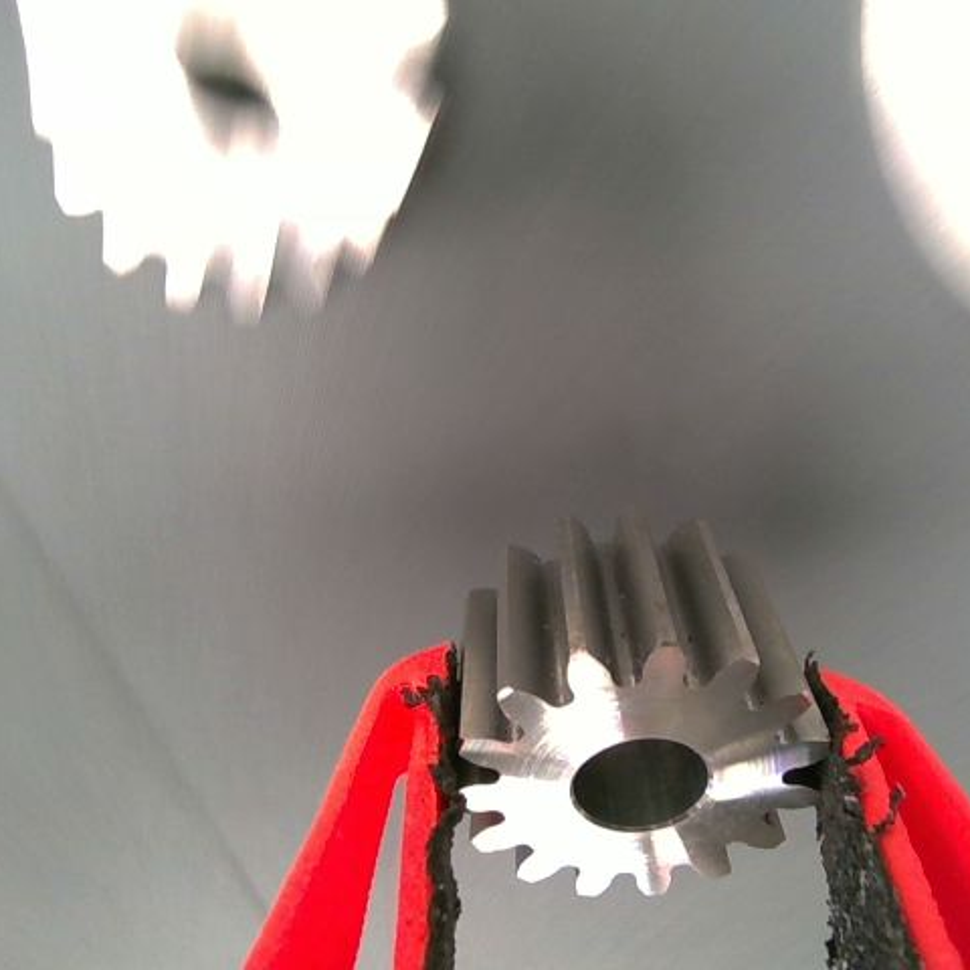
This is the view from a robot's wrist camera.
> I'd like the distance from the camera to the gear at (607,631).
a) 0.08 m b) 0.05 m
a
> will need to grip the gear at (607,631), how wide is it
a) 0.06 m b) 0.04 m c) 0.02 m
b
